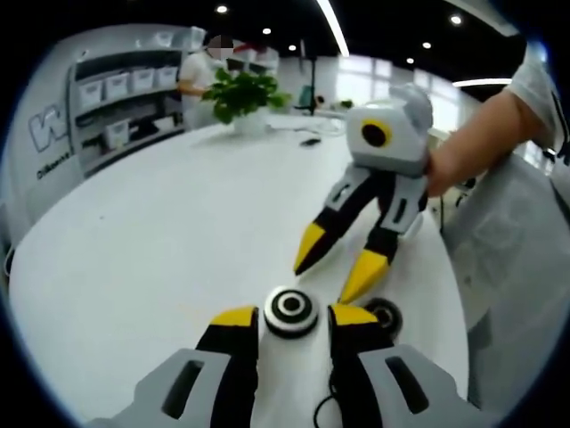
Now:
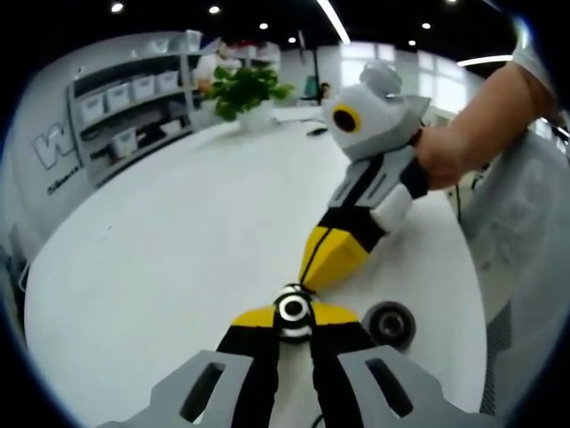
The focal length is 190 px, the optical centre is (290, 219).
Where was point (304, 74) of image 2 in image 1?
[300, 83]
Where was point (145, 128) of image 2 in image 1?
[138, 122]
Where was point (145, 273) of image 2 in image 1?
[139, 264]
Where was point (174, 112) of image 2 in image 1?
[168, 109]
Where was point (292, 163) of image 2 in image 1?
[286, 170]
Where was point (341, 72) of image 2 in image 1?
[336, 84]
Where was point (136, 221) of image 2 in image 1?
[129, 213]
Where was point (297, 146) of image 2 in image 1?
[290, 155]
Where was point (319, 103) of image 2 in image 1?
[312, 114]
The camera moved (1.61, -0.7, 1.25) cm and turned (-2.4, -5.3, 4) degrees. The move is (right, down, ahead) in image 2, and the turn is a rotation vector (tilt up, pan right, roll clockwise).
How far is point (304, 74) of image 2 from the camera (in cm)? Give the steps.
In image 1: (300, 83)
Lens distortion: too large to triangulate
Estimated depth ≈ 331.4 cm
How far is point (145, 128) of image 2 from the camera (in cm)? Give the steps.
In image 1: (138, 122)
Lens distortion: too large to triangulate
Estimated depth ≈ 154.1 cm
